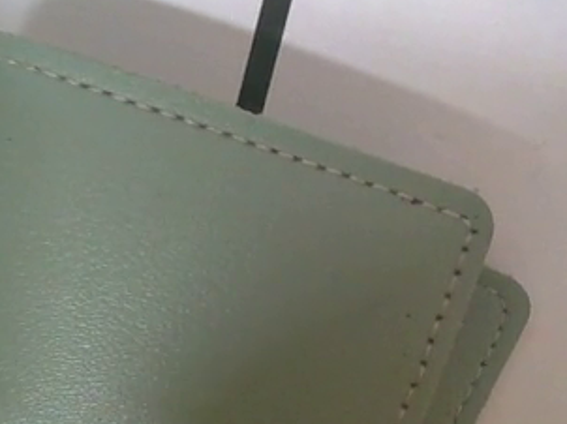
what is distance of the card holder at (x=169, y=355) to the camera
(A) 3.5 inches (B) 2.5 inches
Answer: A
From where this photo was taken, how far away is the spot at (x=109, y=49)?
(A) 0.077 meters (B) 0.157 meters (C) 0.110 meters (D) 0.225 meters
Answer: C
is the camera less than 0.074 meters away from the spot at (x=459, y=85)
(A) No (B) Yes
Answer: A
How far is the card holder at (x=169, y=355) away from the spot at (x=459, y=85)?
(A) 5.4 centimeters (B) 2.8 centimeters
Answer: A
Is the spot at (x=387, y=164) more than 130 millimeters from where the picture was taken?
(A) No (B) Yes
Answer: A
